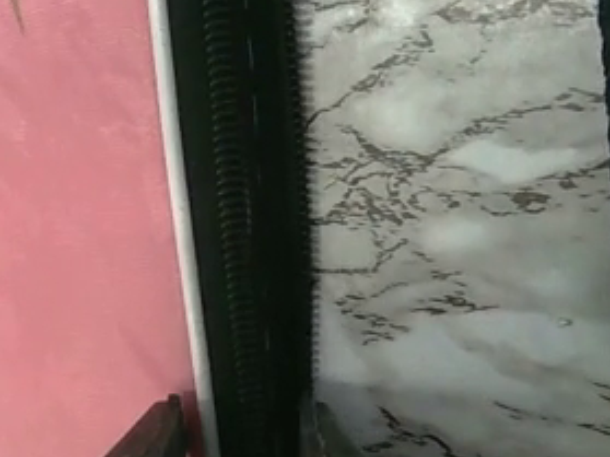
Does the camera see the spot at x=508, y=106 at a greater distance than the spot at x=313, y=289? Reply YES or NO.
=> NO.
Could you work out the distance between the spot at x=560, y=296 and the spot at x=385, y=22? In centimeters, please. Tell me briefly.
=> ~4.7 centimeters
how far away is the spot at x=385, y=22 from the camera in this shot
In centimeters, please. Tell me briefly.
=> Maybe 13.0 centimeters.
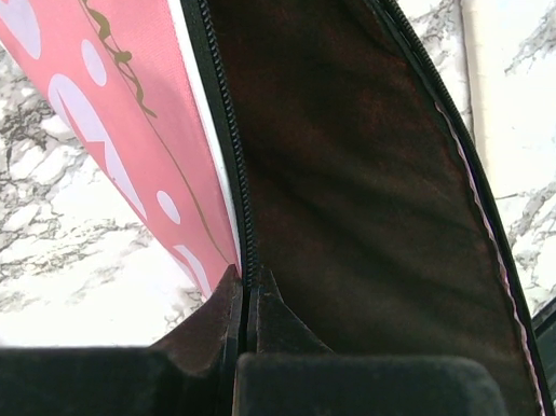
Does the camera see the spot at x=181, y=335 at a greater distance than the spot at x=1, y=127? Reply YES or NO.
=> NO.
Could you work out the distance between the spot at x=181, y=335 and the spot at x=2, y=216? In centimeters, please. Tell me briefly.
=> ~25.9 centimeters
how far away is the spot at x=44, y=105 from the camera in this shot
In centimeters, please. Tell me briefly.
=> Maybe 28.2 centimeters.
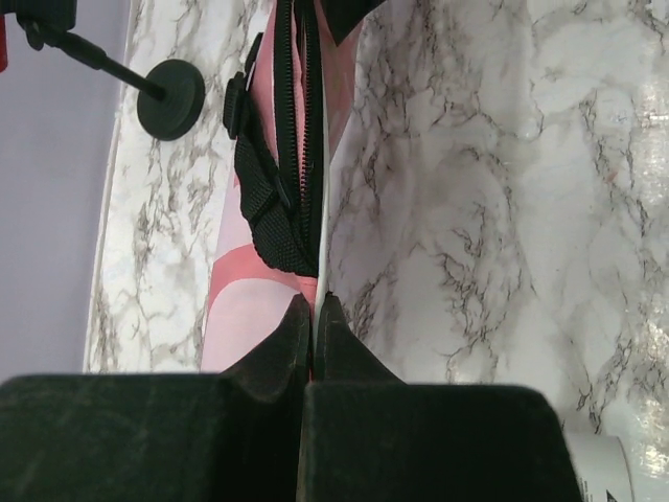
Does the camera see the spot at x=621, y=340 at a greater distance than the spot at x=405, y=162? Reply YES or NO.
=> NO.
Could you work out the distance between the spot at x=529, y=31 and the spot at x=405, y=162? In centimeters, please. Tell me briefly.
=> ~16.3 centimeters
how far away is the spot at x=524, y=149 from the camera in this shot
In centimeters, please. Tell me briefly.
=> Maybe 36.9 centimeters.
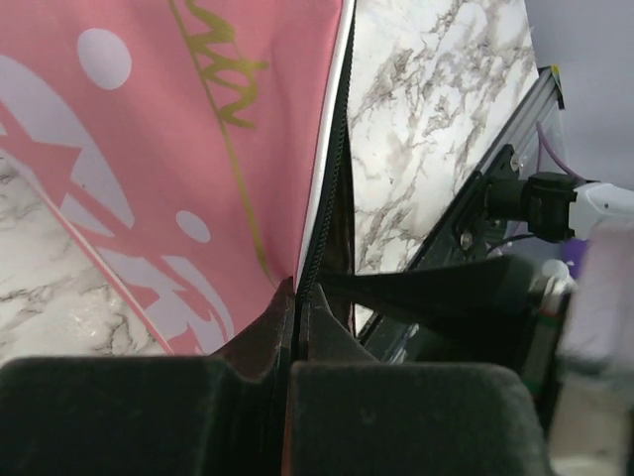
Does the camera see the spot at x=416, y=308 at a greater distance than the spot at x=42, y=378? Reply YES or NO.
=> YES.
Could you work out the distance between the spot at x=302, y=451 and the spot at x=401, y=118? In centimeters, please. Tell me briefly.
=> ~46.8 centimeters
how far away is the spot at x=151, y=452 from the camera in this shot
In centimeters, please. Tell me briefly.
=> Maybe 2.9 centimeters.
